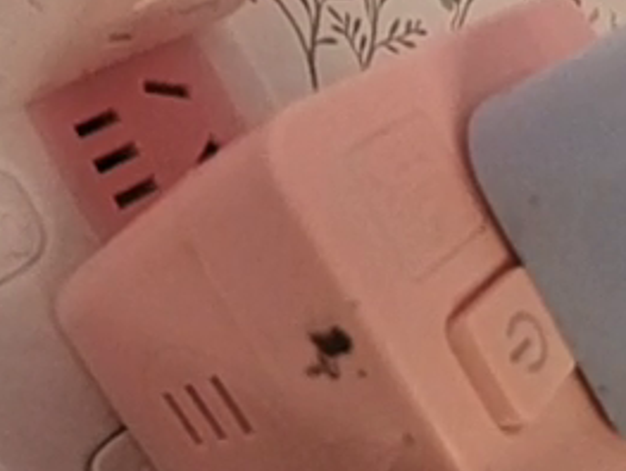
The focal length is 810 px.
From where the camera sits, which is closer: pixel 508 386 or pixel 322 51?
pixel 508 386

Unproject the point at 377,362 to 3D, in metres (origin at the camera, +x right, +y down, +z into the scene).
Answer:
(0.005, 0.011, 0.068)

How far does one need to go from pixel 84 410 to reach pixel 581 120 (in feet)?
0.255

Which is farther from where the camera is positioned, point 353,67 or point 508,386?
point 353,67

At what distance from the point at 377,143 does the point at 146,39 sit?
6.8 cm

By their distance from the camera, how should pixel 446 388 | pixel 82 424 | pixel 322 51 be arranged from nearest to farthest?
pixel 446 388 → pixel 82 424 → pixel 322 51

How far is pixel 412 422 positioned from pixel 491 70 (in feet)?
0.128

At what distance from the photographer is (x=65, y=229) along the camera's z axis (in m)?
0.122

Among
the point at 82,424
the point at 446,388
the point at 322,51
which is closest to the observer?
the point at 446,388

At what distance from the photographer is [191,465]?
10.1cm

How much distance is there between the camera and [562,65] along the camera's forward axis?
7.1 cm

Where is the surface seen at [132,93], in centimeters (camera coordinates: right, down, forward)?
(-3.0, -2.4, 13.3)

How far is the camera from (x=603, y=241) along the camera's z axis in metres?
0.071

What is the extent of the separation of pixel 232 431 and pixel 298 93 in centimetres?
11.3

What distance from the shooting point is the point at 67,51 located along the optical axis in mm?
111

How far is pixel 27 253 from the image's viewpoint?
0.118 m

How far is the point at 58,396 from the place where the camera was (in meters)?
0.112

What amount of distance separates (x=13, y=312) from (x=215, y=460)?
0.040 metres

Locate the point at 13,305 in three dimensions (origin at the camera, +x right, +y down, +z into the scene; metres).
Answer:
(-0.044, 0.009, 0.114)

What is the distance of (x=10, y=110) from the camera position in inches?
4.81

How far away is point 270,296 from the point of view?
0.245ft

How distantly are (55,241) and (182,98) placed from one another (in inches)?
1.34
